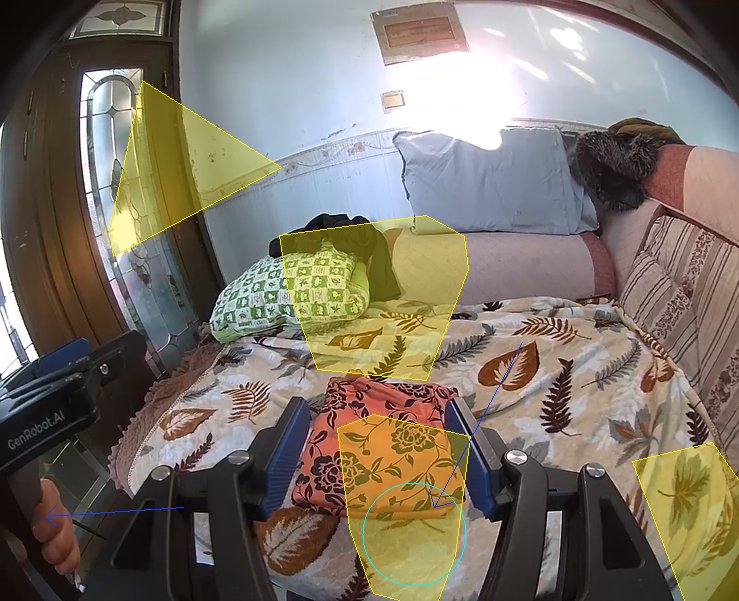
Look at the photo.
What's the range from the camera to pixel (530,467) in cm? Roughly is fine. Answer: 7
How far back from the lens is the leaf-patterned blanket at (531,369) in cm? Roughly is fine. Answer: 53
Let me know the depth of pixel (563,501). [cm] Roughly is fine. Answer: 6
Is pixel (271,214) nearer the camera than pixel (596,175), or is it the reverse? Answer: pixel (596,175)
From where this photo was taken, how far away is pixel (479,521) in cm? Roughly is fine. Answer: 29
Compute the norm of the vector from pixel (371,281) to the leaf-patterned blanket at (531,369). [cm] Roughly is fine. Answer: 52
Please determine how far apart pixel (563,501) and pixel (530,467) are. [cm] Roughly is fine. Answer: 2
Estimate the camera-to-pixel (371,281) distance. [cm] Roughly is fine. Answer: 86
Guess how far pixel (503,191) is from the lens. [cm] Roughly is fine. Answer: 75
